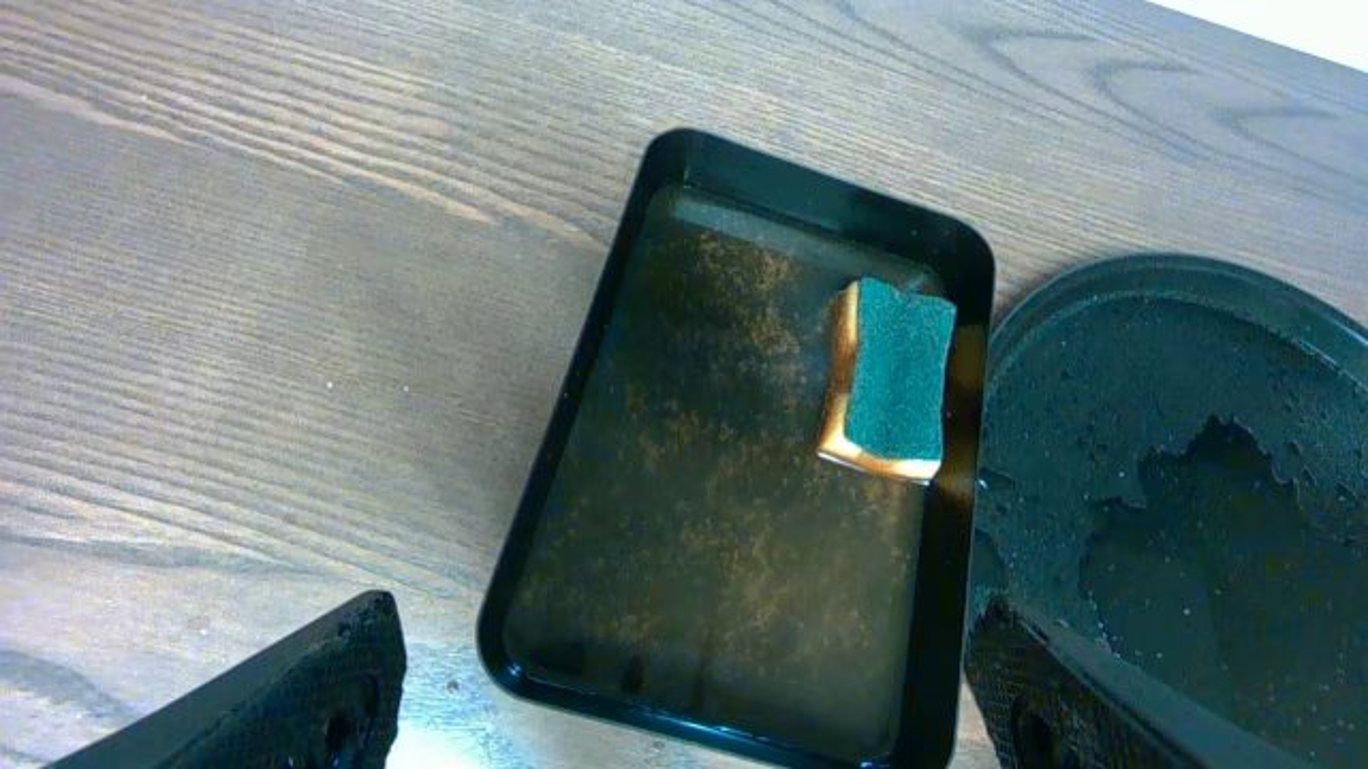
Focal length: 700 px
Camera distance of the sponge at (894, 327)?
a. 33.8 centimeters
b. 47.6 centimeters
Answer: a. 33.8 centimeters
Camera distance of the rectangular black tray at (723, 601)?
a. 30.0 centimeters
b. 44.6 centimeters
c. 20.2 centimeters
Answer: a. 30.0 centimeters
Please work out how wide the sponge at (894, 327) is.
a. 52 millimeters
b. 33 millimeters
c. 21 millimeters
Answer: a. 52 millimeters
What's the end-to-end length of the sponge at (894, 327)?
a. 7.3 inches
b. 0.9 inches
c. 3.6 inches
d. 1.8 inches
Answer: c. 3.6 inches
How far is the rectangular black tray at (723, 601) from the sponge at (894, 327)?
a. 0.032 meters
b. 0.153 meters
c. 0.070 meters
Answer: b. 0.153 meters
